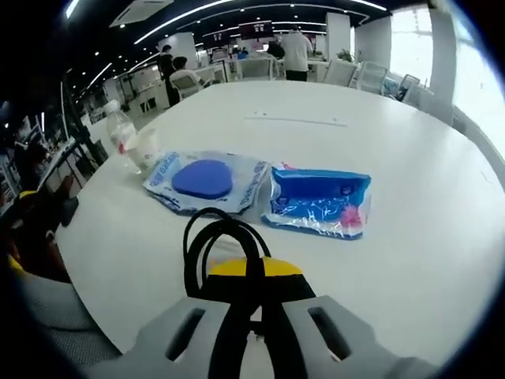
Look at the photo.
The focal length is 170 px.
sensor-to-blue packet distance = 20cm
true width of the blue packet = 8cm
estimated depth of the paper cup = 25cm
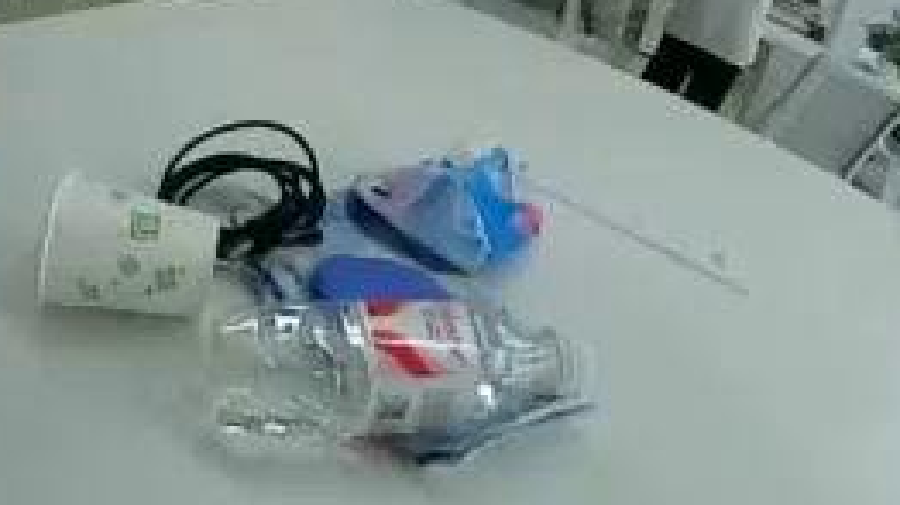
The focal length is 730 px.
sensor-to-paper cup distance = 33cm
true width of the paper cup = 6cm
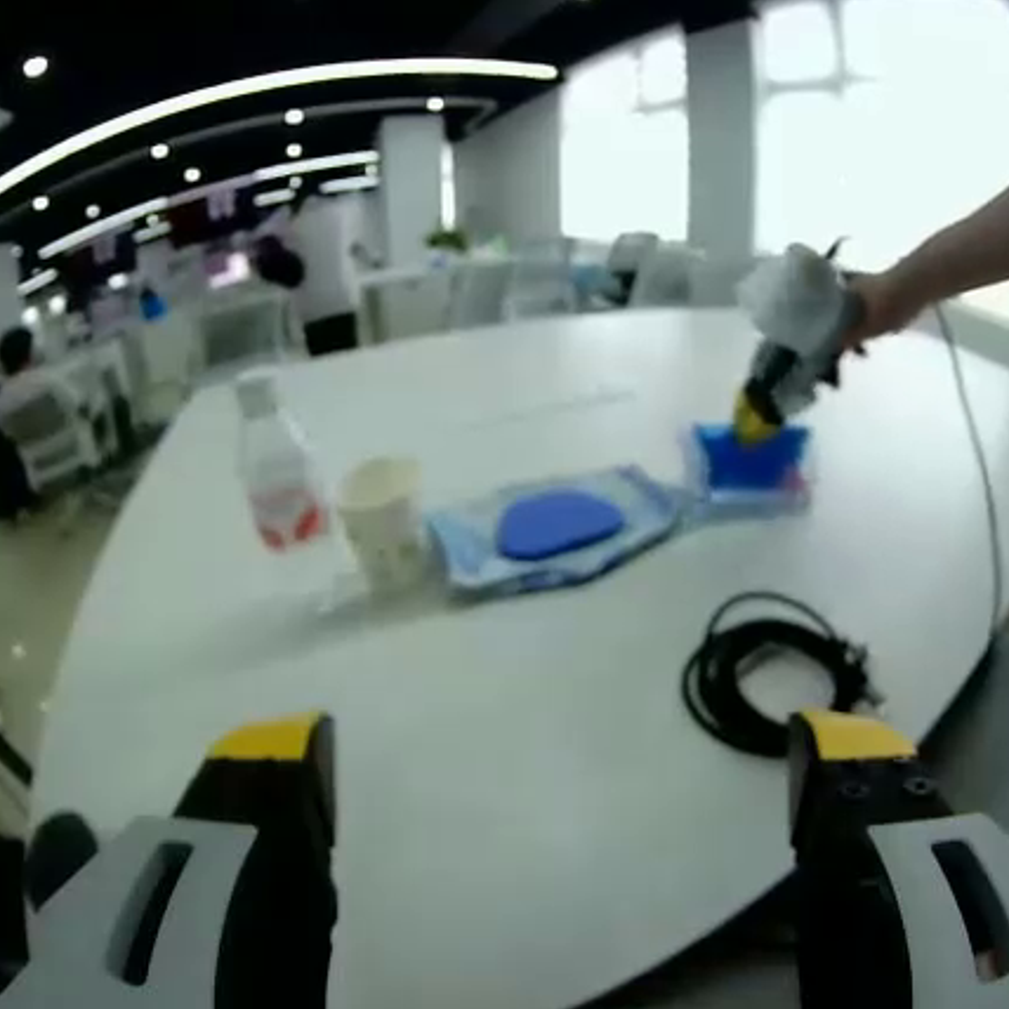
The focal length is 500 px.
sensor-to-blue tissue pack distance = 44cm
